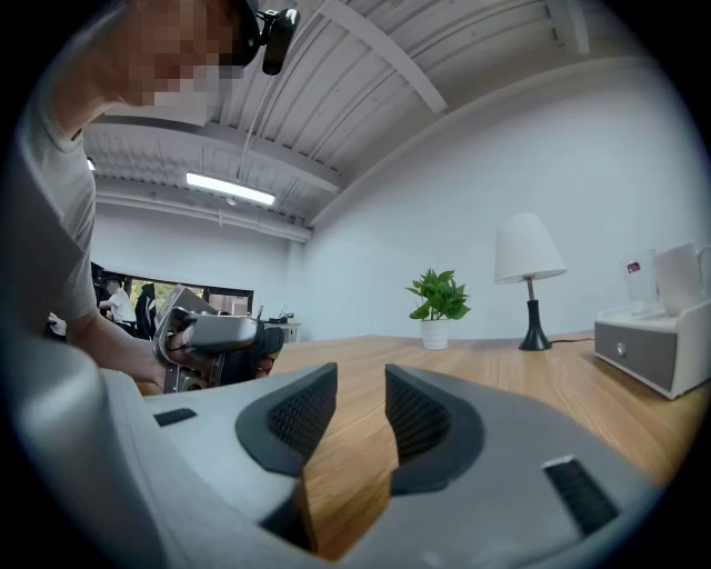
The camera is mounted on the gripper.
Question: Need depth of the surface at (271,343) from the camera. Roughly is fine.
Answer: 6 inches

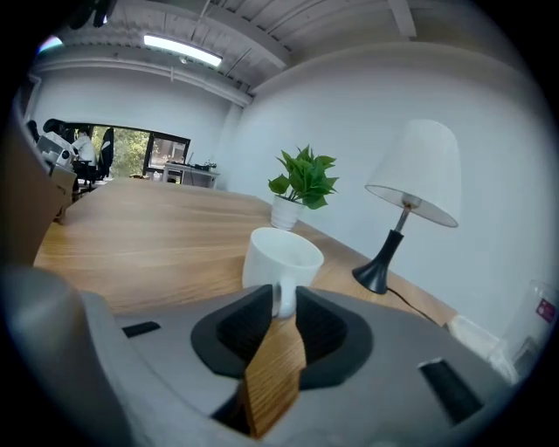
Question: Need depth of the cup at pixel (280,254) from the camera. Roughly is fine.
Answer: 7 inches

